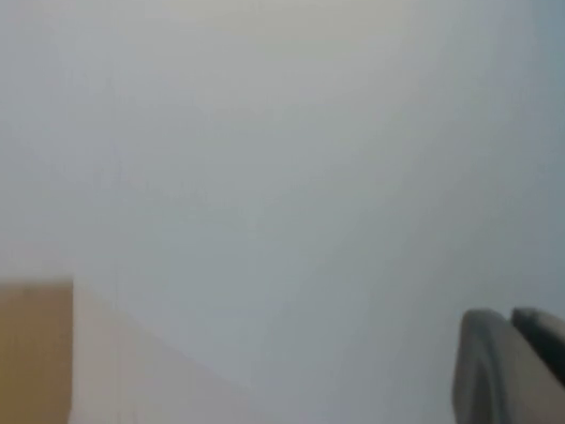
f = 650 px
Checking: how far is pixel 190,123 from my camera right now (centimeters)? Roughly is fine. 67cm
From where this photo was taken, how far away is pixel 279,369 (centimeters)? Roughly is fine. 70cm
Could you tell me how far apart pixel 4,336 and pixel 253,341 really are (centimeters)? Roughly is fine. 26cm
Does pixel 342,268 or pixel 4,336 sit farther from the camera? pixel 342,268
